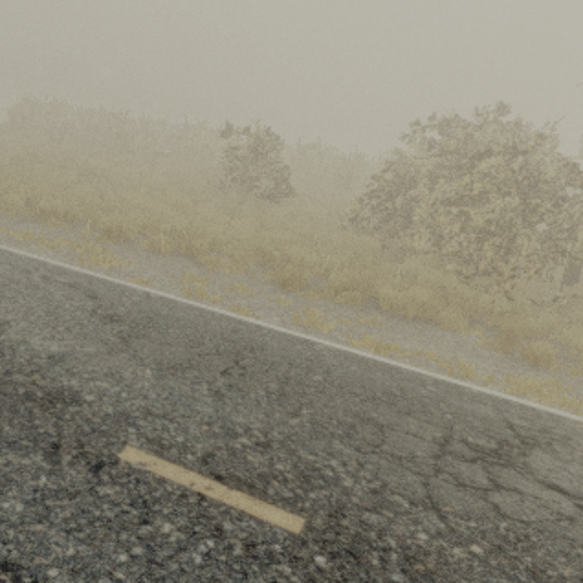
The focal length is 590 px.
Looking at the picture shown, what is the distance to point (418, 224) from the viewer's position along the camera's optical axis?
1339 centimetres

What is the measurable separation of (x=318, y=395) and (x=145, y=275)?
4.39 metres

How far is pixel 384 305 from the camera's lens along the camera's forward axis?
10080 millimetres

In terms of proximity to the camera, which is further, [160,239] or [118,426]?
[160,239]

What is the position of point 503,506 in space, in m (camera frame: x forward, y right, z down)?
(5.19, 1.65, 1.68)

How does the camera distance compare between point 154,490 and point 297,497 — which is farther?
point 297,497

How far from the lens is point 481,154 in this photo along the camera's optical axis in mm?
11526

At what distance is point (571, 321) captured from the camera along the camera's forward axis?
11.7 metres

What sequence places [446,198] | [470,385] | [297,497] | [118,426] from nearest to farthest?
1. [297,497]
2. [118,426]
3. [470,385]
4. [446,198]

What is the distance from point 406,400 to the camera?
6.71 m

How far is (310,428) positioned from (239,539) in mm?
1663

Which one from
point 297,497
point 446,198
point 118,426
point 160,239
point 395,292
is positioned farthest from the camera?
point 446,198

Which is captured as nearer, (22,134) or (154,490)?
(154,490)

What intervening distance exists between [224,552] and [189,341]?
10.7ft

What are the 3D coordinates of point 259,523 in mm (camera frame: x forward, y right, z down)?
(4359, -253, 1600)

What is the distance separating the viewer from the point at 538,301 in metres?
12.2

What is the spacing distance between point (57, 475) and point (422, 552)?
2.65 m

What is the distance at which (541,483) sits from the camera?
5.68m

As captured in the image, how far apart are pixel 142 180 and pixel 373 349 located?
35.4 ft

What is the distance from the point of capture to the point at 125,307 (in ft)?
25.1

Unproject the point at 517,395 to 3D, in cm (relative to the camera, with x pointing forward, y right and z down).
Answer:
(788, 275, 122)
